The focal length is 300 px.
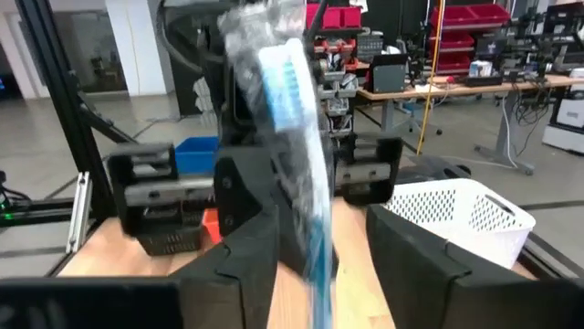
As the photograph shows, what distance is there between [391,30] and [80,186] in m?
4.32

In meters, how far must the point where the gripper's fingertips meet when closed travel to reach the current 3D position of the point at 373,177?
0.11

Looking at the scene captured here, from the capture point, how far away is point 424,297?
0.07 metres

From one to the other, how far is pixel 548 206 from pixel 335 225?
7.683 ft

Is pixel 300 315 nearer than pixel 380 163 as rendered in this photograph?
No

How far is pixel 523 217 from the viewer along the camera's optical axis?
40.4cm

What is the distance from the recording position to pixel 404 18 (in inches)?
156.85

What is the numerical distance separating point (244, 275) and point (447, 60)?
4.29 meters

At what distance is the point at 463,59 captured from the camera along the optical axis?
3655mm

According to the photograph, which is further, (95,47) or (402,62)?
(95,47)

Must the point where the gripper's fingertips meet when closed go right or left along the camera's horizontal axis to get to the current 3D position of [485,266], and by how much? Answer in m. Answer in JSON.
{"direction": "right", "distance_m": 0.030}

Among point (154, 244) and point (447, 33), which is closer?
point (154, 244)

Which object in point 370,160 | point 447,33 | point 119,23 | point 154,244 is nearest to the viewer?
point 370,160

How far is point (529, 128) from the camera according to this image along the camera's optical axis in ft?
8.96

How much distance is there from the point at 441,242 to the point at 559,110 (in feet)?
12.69

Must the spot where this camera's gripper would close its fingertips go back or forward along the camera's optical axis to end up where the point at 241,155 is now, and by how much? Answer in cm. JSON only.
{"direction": "forward", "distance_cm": 5.2}

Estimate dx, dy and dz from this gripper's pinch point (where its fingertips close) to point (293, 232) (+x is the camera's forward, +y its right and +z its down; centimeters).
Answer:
(2.0, -1.1, 1.1)

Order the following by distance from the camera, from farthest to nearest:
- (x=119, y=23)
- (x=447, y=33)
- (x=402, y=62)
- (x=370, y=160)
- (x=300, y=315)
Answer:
1. (x=119, y=23)
2. (x=447, y=33)
3. (x=402, y=62)
4. (x=300, y=315)
5. (x=370, y=160)

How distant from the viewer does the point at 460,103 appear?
15.710ft

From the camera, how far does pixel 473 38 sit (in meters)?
3.55

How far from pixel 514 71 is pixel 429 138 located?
1.16m

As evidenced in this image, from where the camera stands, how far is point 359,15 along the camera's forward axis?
2.01m

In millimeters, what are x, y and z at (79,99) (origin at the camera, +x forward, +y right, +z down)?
(526, -386, -120)

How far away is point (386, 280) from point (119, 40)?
18.494ft

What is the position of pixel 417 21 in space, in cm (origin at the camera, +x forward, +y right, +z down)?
(399.5, 169.6, -197.0)

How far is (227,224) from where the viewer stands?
16.7 centimetres

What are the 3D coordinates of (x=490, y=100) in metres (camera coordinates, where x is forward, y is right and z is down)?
(4.851, 3.276, -1.090)
